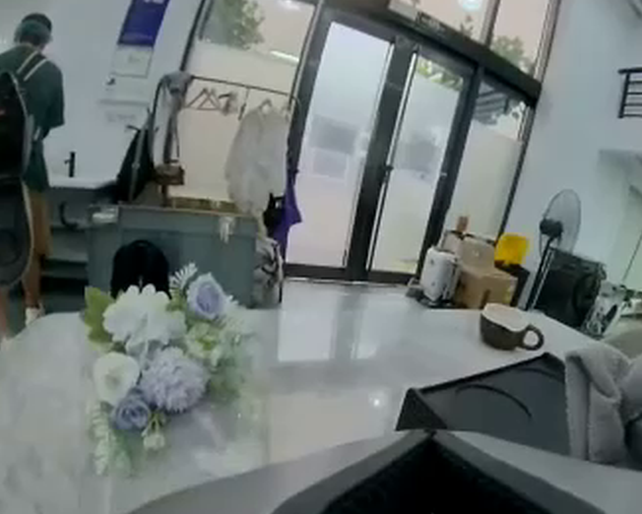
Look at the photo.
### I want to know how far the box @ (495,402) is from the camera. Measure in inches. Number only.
9.1

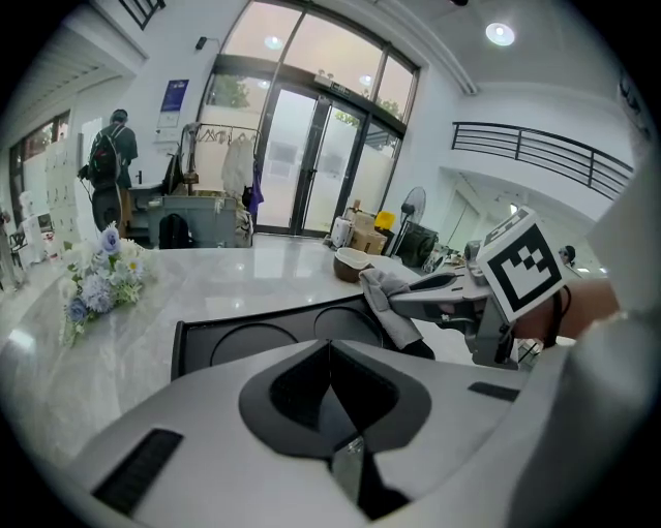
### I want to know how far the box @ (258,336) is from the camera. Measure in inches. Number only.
5.4

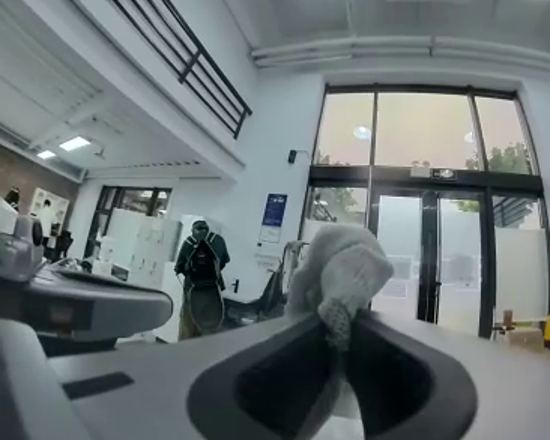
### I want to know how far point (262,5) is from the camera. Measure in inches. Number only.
121.2

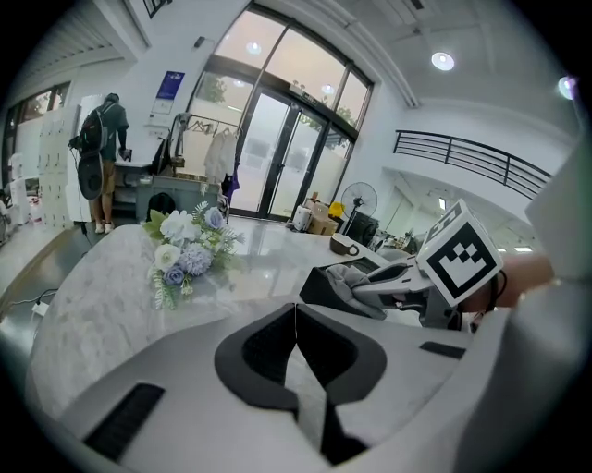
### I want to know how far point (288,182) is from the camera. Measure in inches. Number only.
110.6

